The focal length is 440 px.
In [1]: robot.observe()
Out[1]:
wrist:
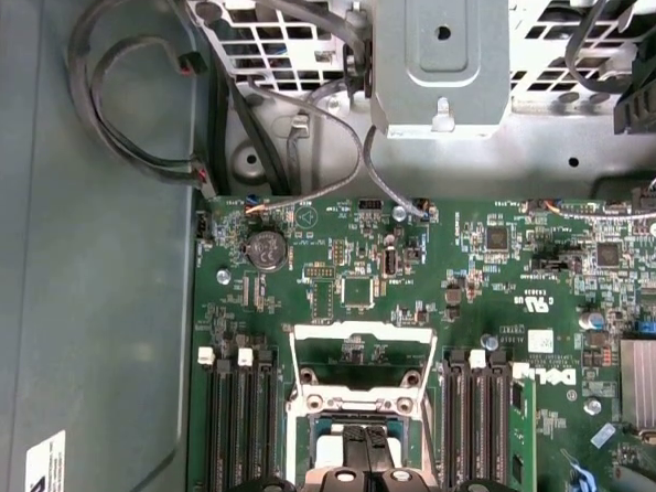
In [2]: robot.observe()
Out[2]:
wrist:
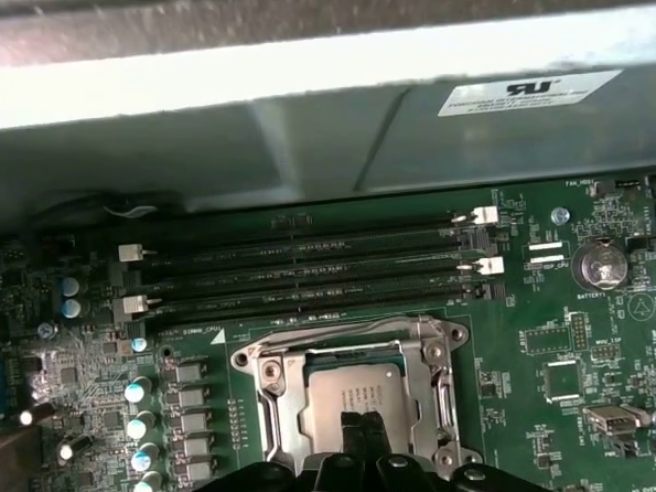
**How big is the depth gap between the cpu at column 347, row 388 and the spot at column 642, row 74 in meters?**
0.101 meters

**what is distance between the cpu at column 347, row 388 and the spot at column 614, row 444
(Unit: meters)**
0.121 meters

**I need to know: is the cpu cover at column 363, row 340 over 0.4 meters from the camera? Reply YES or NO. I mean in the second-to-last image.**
NO

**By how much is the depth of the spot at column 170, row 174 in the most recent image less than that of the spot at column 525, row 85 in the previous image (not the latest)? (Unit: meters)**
0.101 meters

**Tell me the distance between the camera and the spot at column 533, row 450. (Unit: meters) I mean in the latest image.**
0.188 meters

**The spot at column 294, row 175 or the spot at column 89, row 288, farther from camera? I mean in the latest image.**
the spot at column 89, row 288

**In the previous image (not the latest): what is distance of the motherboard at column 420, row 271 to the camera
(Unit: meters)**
0.233 meters

